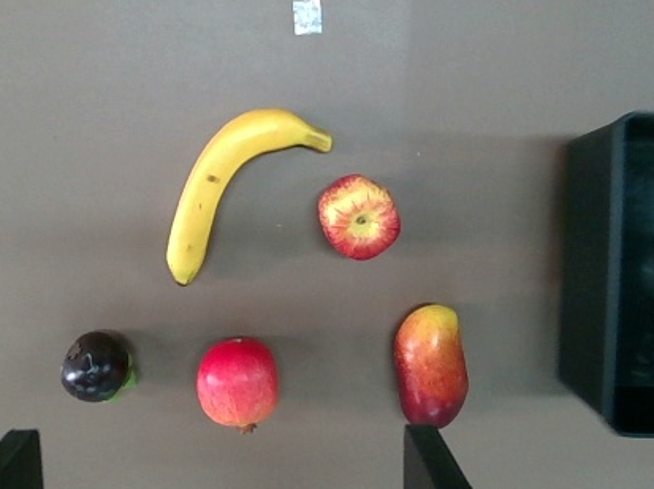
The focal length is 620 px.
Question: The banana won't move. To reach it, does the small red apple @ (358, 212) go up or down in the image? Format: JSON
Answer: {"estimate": "up"}

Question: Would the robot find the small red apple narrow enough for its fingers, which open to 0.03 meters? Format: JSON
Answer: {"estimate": false}

